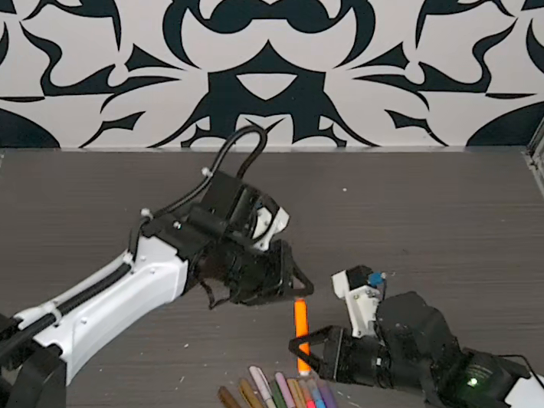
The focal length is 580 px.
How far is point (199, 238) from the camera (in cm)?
62.2
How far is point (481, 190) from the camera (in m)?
1.192
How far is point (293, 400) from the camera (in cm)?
88.0
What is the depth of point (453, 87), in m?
1.155
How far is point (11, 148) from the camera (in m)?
1.269
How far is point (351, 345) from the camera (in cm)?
70.3
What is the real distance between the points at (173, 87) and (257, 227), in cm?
50.9
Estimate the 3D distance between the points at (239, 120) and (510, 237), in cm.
58.7
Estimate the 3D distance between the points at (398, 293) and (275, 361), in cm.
34.7
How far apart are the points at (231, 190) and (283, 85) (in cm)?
54.4
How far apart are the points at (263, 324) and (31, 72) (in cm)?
65.9
